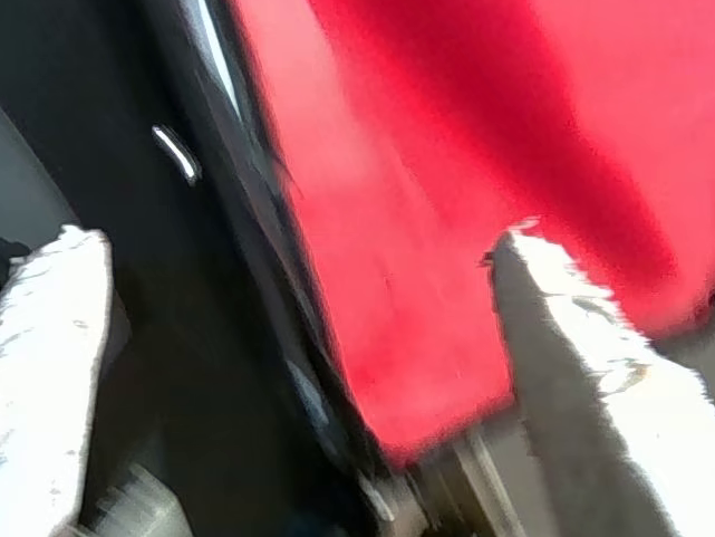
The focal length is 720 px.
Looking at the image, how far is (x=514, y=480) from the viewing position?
601mm

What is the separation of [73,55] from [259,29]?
6.3cm

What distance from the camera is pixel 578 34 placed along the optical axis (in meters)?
0.27

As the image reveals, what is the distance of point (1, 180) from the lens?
0.527ft

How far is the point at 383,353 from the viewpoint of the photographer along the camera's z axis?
0.986 ft

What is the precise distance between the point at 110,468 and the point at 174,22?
14.3cm

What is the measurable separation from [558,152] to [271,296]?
123 millimetres

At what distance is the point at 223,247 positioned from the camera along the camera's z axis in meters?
0.26

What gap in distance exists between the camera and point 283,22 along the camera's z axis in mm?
247

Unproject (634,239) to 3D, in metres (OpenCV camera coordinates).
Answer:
(0.109, -0.011, 0.310)

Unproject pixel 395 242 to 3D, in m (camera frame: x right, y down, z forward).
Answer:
(0.014, -0.010, 0.294)

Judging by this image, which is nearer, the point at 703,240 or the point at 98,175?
the point at 98,175

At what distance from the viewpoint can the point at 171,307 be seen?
241mm

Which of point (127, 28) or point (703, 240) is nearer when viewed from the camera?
point (127, 28)

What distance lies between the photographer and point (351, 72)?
267 mm

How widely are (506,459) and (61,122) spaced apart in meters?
0.47

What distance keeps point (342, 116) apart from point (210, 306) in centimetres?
8.5

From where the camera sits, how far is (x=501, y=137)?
291 mm

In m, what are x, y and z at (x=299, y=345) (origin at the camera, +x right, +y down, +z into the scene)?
(-0.023, 0.030, 0.280)
